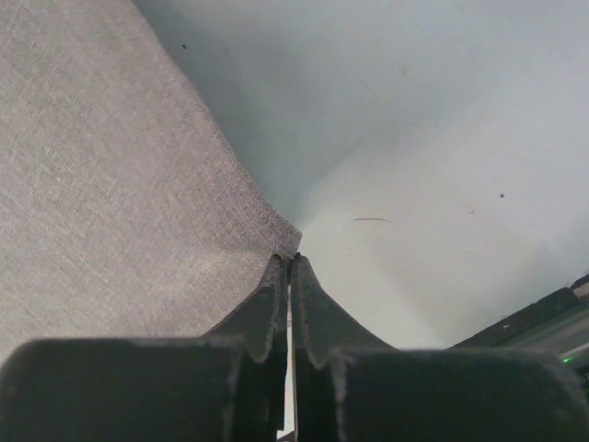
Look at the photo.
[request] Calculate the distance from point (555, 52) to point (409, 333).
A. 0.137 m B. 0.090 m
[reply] A
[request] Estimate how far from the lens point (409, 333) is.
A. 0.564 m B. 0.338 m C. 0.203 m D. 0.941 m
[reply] C
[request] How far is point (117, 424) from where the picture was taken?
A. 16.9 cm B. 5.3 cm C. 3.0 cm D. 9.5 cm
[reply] C
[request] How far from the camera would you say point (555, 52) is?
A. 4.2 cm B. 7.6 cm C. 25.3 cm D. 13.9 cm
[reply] D
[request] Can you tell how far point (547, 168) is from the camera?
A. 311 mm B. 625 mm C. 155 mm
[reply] C
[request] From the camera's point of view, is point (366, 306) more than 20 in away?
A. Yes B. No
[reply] B
